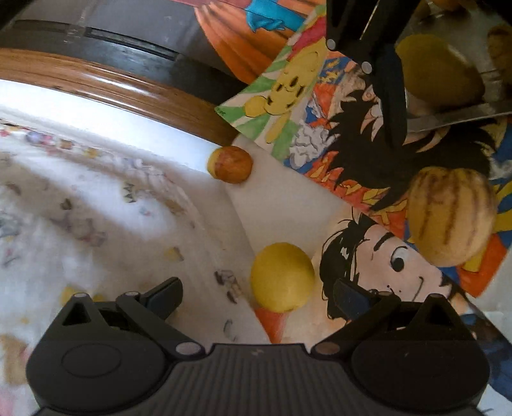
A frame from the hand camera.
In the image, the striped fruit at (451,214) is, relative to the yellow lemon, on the right.
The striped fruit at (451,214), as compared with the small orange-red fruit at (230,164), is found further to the right in the image.
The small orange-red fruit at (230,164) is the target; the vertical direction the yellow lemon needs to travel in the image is up.
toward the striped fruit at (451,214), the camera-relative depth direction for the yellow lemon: closer
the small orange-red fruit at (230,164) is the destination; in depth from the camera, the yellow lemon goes farther
